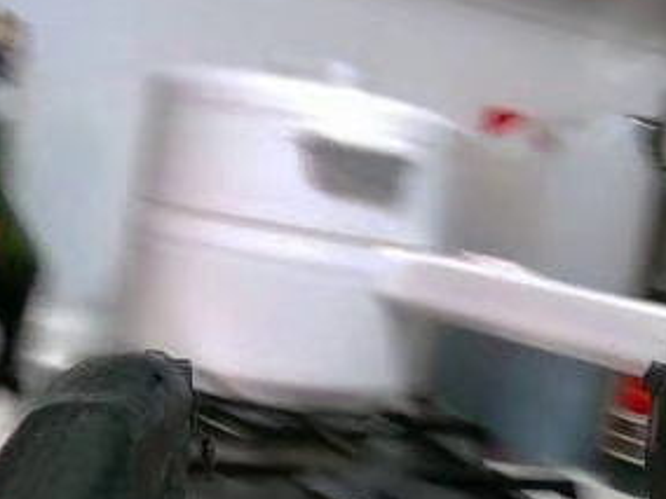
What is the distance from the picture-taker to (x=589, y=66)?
32.89 inches

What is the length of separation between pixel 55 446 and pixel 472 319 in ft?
1.389

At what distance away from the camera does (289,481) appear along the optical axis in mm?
424

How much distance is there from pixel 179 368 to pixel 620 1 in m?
0.822

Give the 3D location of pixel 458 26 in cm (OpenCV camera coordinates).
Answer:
(10.6, -18.7, 80.8)

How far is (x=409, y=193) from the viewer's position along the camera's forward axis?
51.4 centimetres

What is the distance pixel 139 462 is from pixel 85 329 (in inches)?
25.62

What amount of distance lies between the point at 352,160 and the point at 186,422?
0.412 metres

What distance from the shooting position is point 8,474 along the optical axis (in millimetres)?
68

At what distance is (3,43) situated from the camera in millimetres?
591

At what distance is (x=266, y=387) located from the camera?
50.4cm

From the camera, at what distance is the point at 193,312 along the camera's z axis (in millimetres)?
512

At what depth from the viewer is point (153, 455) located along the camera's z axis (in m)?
0.079

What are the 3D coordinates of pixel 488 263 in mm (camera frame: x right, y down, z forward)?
(82, 8, 497)

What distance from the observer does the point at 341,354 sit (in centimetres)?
51.0

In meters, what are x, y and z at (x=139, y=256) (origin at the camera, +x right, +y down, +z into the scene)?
(-0.113, 0.005, 0.553)

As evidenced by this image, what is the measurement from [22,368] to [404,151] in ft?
0.989

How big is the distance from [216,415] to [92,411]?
0.455m
